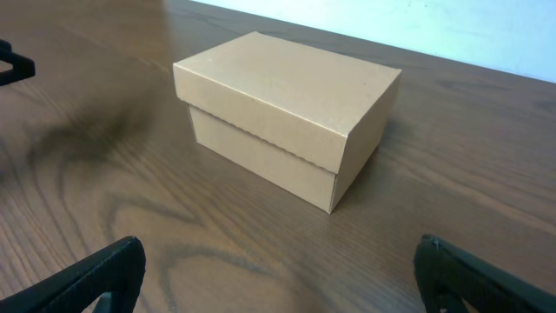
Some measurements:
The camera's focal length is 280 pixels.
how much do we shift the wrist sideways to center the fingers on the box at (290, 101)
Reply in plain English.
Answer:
The left/right gap between the gripper fingers and the box measures 1.2 cm right.
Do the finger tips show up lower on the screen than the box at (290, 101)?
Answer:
Yes.
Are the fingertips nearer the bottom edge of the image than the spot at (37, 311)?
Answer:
No.
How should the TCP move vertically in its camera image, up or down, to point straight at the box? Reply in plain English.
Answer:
In image space, the end effector points at the box after moving up.
